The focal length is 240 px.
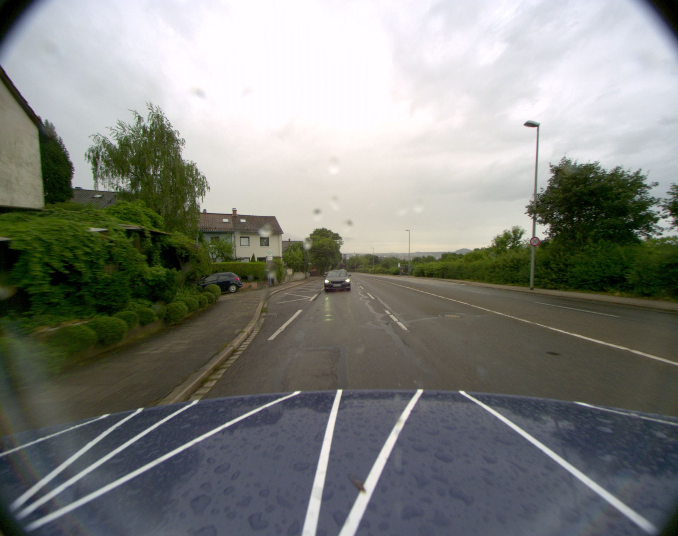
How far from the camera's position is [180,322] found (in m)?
6.30

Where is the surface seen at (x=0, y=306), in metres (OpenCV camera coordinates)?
(-4.93, 0.52, 3.45)

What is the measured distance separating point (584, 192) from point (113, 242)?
1998 cm

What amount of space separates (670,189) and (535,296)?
6.94 meters

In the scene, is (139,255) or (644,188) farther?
(644,188)

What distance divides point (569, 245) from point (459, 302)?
32.2 feet

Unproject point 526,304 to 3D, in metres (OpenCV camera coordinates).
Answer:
(8.07, 1.45, 10.34)

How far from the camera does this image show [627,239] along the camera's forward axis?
12.6 m

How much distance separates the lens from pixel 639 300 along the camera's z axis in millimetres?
10725

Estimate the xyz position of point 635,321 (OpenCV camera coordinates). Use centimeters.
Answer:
(885, 152, 714)

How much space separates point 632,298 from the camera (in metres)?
11.1

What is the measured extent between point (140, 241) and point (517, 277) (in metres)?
22.7

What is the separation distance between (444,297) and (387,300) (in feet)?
10.5

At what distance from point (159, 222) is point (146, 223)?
0.97 m

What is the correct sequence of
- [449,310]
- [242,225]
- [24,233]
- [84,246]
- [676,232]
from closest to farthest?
1. [24,233]
2. [84,246]
3. [449,310]
4. [676,232]
5. [242,225]

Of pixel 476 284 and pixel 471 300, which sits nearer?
pixel 471 300

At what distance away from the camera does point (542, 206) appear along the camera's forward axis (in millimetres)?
15632

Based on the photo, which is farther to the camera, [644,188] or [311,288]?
[311,288]

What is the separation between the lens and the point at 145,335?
5.48 metres

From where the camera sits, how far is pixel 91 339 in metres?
4.07

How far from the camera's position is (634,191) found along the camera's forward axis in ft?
39.2

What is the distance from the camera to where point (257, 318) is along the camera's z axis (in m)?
8.13

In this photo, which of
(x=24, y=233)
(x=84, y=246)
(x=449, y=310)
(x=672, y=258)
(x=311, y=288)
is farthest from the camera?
(x=311, y=288)
